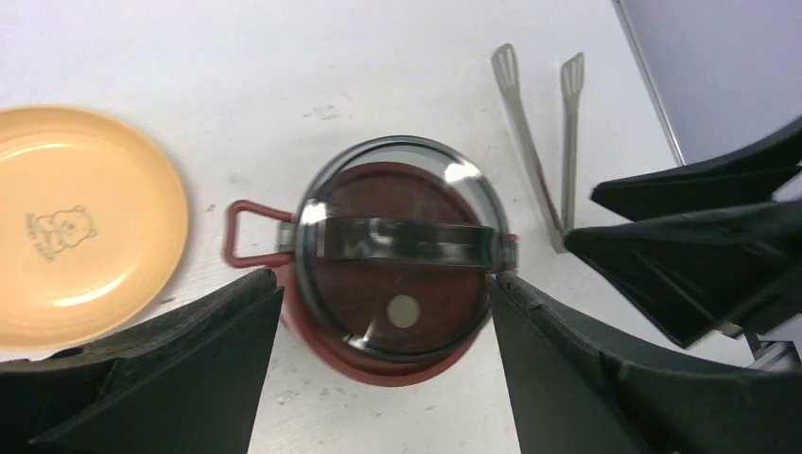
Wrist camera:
- how far to the lid at x=402, y=240 from the fingertips
Answer in inches.
= 2.7
- How far across, left or right, is the yellow plate at x=93, y=199 from the jaws in inches? Count right as positive.
= -10.5
- Please estimate how far the yellow plate at x=93, y=199 lies ahead of the gripper tips along its pointing axis. Answer in inches.
= 6.4
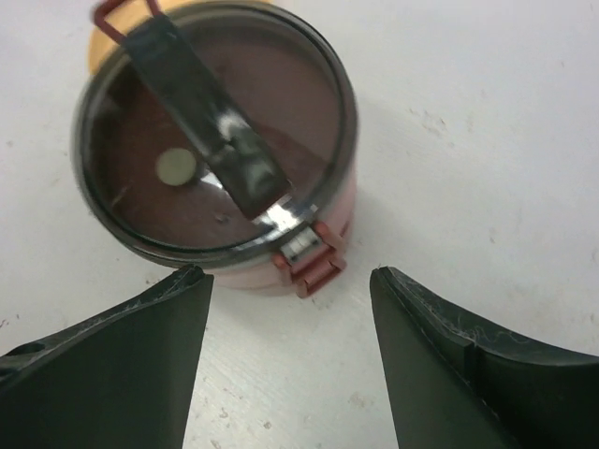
- how far to the lid at x=215, y=139 from the fingertips
Answer in inches.
= 2.3
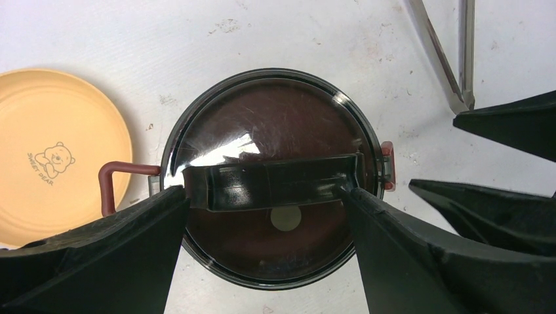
- how far to the yellow plate at x=64, y=134 from the fingertips
Answer in inches.
= 12.2
